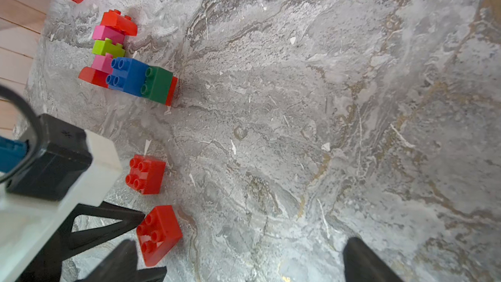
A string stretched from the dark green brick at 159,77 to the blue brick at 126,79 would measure 3.1cm.
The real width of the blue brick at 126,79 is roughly 3.6cm.
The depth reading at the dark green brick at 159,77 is 25.8cm.
